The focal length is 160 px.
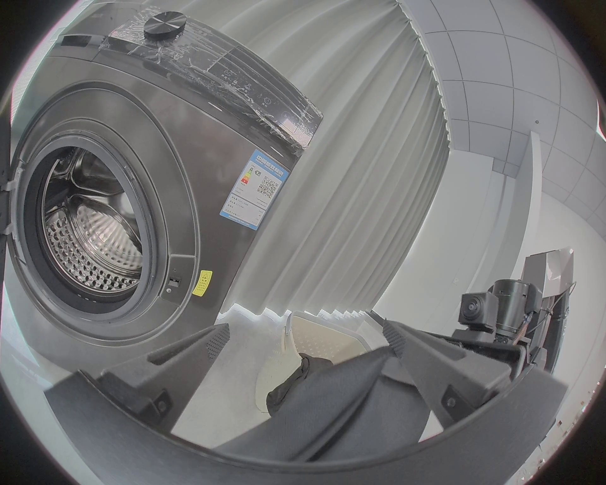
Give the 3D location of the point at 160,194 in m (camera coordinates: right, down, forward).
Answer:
(-0.192, -0.066, 0.173)

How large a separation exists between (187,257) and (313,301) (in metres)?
1.191

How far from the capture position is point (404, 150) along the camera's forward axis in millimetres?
1092

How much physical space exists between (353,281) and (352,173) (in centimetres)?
93.2

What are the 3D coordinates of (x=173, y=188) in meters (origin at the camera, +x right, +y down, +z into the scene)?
(-0.173, -0.073, 0.178)

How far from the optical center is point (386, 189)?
1.162 m

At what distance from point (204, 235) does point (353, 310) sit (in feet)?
6.701

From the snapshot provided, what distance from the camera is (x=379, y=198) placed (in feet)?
3.836

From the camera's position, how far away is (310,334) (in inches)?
24.66

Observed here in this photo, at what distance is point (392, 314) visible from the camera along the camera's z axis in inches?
77.81

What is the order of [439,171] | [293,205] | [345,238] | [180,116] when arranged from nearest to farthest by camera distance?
[180,116] < [293,205] < [345,238] < [439,171]

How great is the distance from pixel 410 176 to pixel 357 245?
2.821 ft

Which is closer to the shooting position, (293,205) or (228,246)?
(228,246)

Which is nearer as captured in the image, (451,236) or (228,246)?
(228,246)

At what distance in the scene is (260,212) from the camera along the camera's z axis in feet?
0.835

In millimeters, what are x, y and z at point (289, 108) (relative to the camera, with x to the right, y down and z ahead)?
(-20, -202, 204)

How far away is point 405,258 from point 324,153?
1.921 meters

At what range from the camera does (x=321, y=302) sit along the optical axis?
1.309 m

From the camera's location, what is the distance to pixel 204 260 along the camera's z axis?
0.774ft

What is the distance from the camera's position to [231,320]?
0.813 meters

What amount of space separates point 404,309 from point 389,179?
1724 mm

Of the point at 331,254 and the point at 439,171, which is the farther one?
the point at 439,171

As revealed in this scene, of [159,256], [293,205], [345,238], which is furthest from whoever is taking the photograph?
[345,238]
